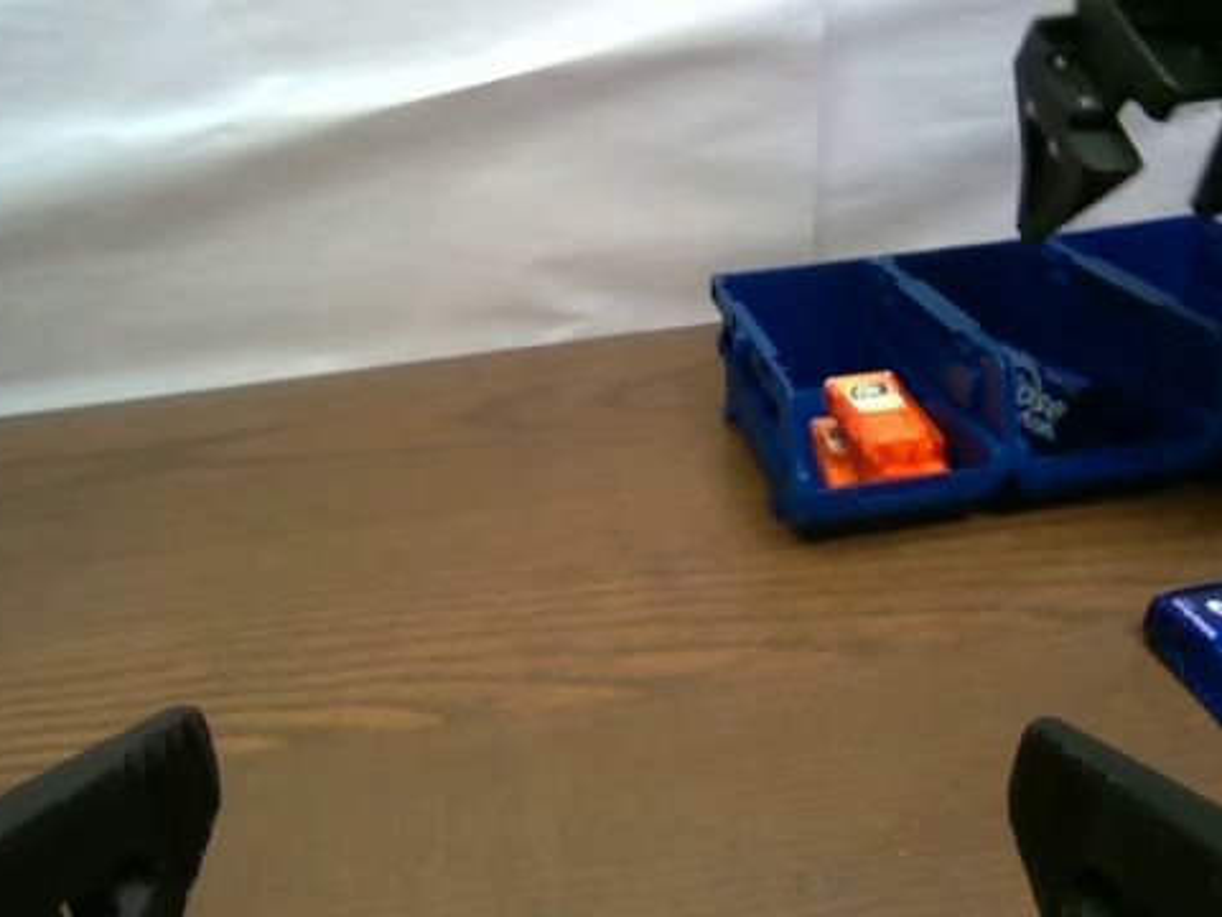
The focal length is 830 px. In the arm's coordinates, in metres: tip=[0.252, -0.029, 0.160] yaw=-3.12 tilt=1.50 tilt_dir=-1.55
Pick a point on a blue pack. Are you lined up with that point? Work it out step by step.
Blue pack: at (1042, 401)
Going straight down, the gripper lands: below the picture
Offset right in the picture: about 0.211 m
Offset up in the picture: about 0.350 m
Picture right, in the arm's axes = (cos(yaw), sin(yaw)) = (cos(-3.12), sin(-3.12)) = (-1.000, -0.022)
Picture up, in the arm's axes = (-sin(yaw), cos(yaw)) = (0.022, -1.000)
Move = offset right * picture right + offset up * picture up = 0.211 * (-1.000, -0.022) + 0.350 * (0.022, -1.000) = (-0.203, -0.355) m
New position = tip + move = (0.252, -0.029) + (-0.203, -0.355) = (0.049, -0.384) m
Distance to move = sqrt((-0.203)^2 + (-0.355)^2) = 0.409 m
Lined up (within 0.02 m)? 0.409 >= 0.02, so no
